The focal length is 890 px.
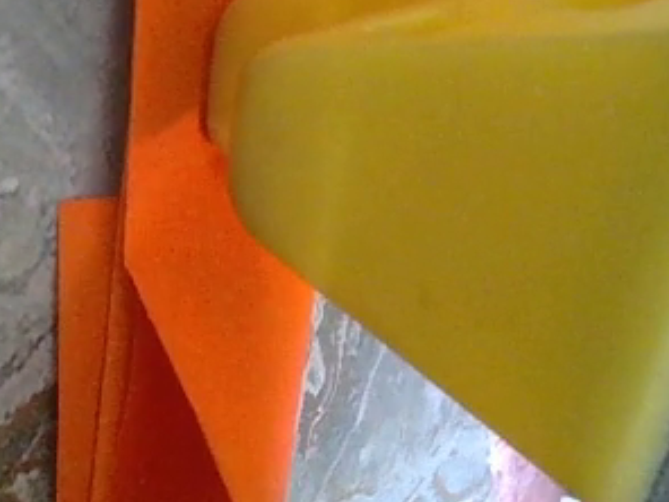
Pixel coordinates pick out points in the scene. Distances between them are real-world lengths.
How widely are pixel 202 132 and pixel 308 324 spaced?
33 millimetres

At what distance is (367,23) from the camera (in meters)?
0.07

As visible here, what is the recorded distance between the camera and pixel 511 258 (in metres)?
0.06

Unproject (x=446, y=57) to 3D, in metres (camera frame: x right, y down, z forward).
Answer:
(0.007, -0.013, 0.060)

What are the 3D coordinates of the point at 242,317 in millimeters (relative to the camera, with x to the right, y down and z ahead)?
(-10, 7, 94)

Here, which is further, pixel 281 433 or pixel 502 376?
pixel 281 433

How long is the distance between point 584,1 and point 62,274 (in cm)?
4.6

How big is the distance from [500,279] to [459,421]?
0.451 feet

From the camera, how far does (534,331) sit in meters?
0.06

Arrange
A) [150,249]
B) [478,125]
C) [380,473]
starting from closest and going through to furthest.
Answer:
[478,125], [150,249], [380,473]

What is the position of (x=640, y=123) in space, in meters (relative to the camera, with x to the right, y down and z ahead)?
(0.018, -0.007, 0.054)

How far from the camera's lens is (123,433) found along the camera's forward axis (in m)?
0.08

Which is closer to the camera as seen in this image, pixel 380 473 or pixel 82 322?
pixel 82 322

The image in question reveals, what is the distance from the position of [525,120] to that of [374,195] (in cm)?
1.3

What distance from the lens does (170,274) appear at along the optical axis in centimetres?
8.4

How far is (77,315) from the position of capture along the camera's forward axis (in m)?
0.08

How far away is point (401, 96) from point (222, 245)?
3.3 cm

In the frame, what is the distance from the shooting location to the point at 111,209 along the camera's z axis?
3.07 inches

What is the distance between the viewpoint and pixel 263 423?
99mm

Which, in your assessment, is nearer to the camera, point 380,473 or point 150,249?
point 150,249

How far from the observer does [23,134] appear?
0.07 meters

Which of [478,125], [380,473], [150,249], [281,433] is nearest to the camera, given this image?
[478,125]

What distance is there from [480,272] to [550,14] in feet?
0.06
